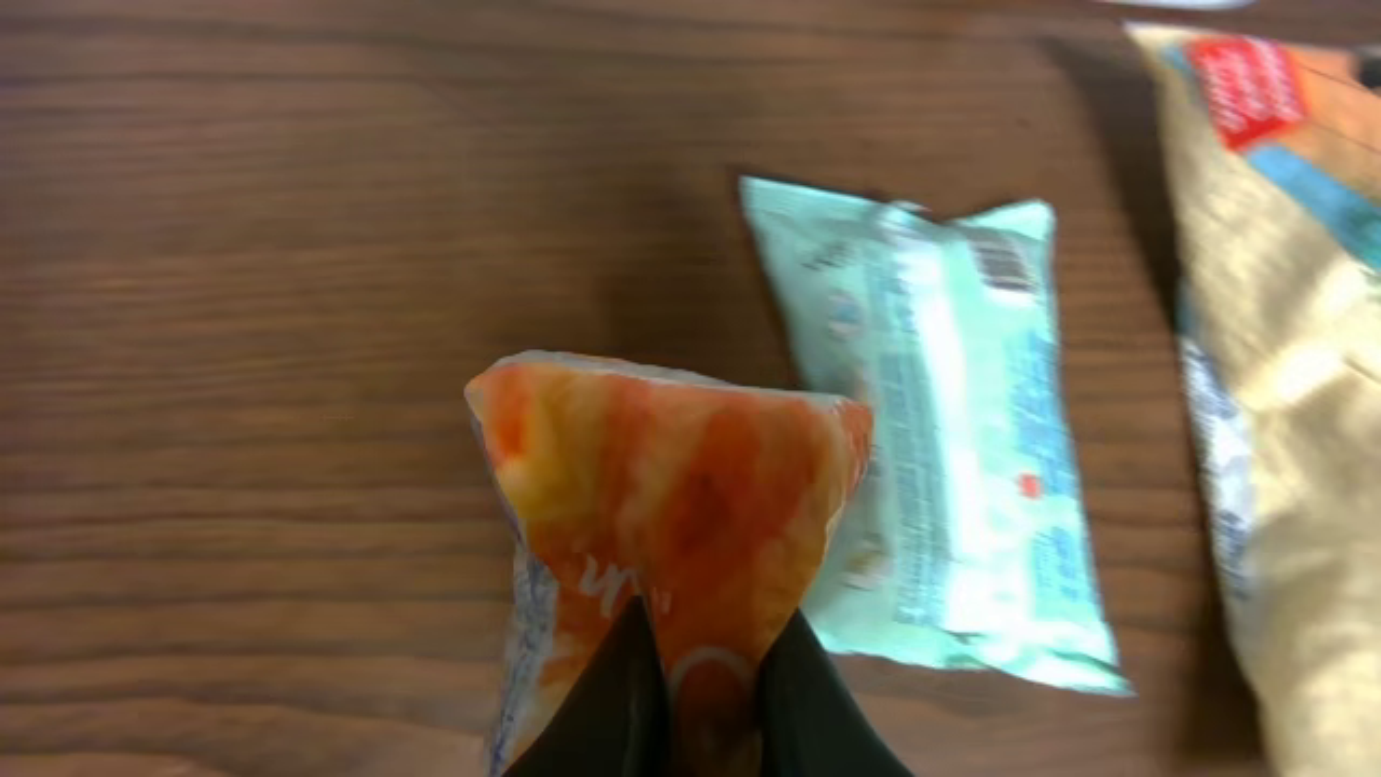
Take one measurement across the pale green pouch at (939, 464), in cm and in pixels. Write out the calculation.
Real span ≈ 11.3 cm
Edges: (901, 205), (969, 668)
Span in pixels = √((969 − 901)² + (668 − 205)²) = 468 px
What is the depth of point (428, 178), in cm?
20.1
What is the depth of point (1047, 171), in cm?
20.9
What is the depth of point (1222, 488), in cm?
18.0
